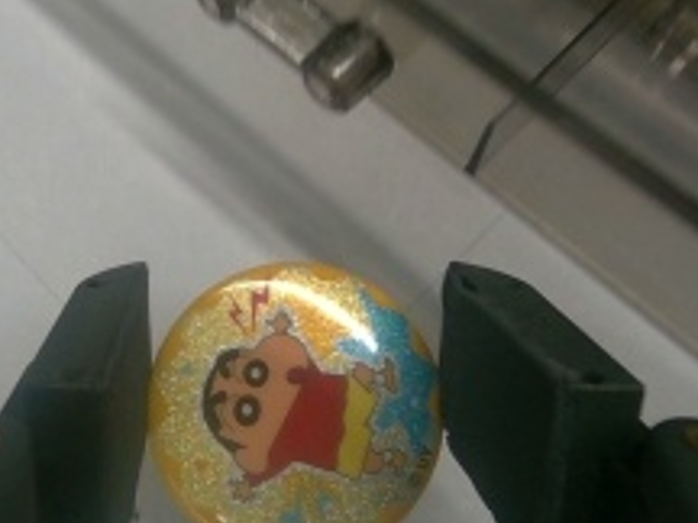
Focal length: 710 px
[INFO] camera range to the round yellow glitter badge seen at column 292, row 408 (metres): 0.09
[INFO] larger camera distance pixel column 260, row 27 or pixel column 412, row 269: pixel column 412, row 269
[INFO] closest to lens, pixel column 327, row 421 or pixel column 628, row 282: pixel column 327, row 421
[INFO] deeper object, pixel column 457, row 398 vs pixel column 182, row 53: pixel column 182, row 53
